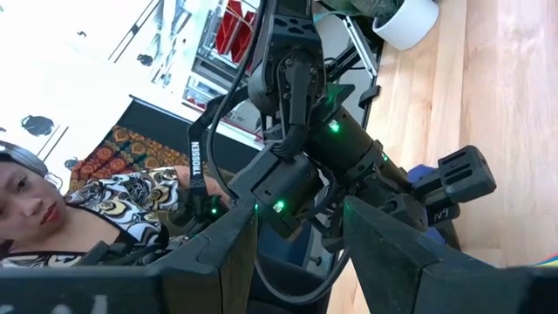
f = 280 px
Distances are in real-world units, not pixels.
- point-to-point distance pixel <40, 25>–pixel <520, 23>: 4.15 m
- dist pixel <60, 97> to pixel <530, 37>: 3.68 m
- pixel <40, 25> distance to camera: 3.05 m
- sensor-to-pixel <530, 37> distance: 0.34 m
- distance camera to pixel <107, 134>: 2.28 m
